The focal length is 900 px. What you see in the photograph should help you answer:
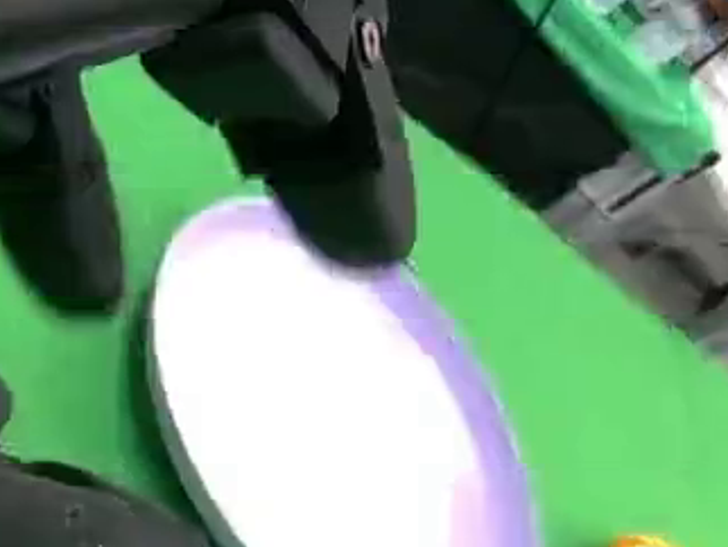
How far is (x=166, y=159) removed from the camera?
390 mm

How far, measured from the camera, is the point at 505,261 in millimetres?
609

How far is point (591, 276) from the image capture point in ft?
2.378

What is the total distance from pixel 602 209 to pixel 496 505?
717 mm

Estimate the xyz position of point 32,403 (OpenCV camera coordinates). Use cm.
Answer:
(-10.1, 4.0, 26.3)

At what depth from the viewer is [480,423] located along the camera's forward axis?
0.418 meters

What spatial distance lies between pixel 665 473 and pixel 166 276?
408mm

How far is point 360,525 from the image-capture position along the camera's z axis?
1.116 ft

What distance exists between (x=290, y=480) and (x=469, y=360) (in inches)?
5.18

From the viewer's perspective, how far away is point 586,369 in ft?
1.977

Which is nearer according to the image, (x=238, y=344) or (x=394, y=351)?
(x=238, y=344)

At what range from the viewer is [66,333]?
0.290 metres

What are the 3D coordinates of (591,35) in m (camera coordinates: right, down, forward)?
(0.224, -0.240, 0.919)

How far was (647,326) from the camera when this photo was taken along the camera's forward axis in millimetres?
758

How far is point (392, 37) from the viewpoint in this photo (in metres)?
0.916

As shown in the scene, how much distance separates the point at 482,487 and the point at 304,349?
0.100 metres

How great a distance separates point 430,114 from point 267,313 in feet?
2.116

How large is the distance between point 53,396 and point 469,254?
0.348 metres

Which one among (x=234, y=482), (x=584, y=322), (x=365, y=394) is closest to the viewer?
(x=234, y=482)

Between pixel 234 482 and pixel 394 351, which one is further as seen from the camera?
pixel 394 351

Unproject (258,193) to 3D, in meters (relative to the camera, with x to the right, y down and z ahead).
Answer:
(-0.052, -0.039, 0.431)

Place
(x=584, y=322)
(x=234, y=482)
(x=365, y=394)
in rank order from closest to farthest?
1. (x=234, y=482)
2. (x=365, y=394)
3. (x=584, y=322)
